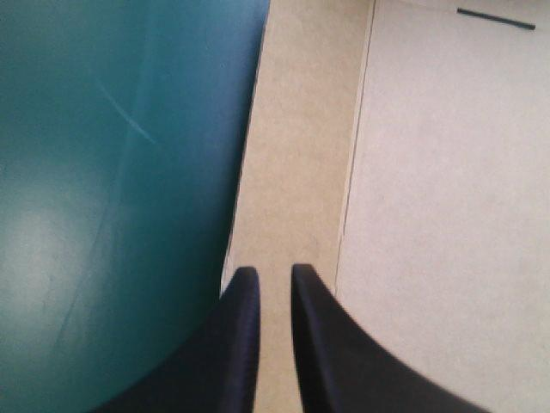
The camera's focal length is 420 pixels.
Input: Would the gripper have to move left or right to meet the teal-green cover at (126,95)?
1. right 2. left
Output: 2
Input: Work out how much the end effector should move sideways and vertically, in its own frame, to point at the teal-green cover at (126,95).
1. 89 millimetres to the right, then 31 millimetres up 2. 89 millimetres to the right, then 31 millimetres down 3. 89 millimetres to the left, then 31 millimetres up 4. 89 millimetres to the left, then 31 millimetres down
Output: 3
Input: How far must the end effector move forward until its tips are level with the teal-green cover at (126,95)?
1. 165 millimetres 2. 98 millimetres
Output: 1
